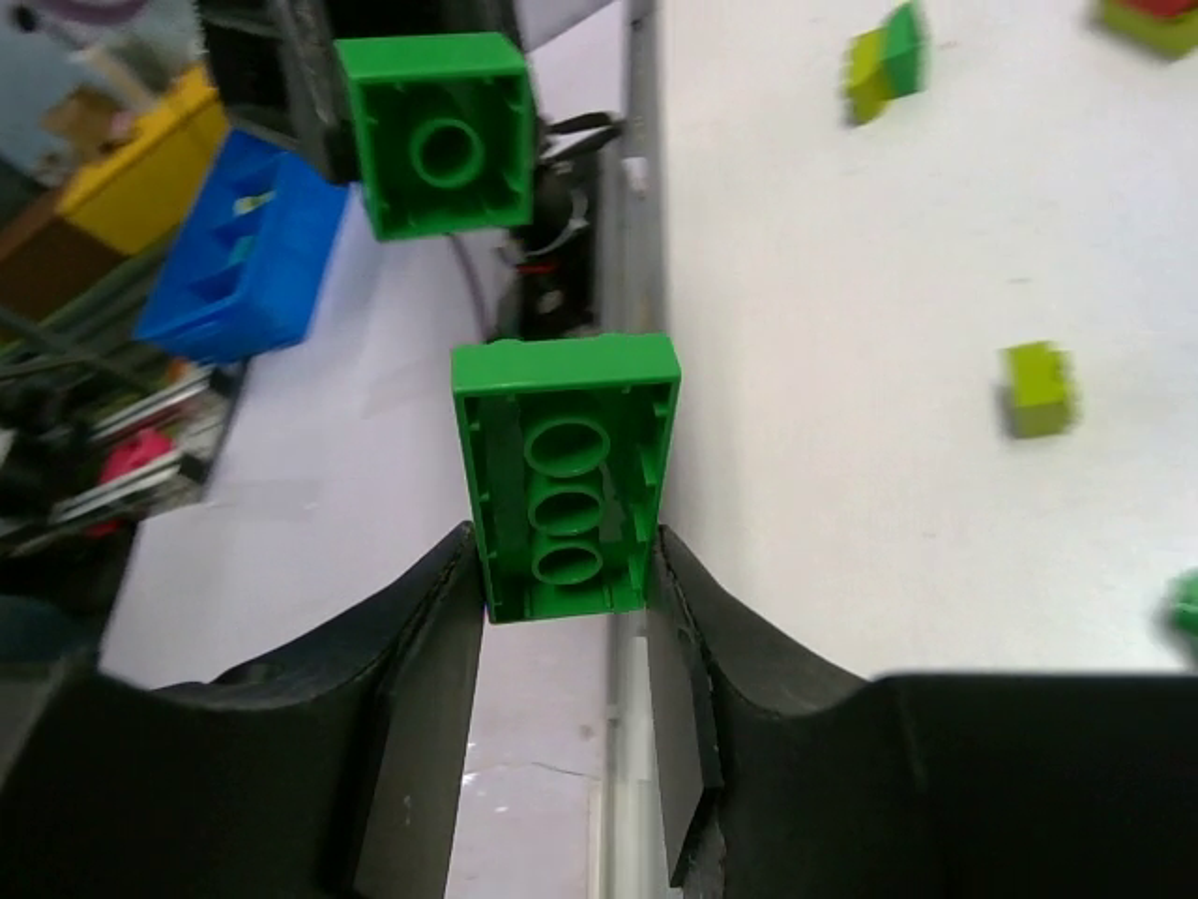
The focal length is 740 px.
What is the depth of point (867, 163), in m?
0.465
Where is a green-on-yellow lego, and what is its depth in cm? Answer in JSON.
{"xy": [1037, 366], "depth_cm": 32.2}
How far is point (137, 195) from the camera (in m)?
3.280
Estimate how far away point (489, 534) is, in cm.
13.1
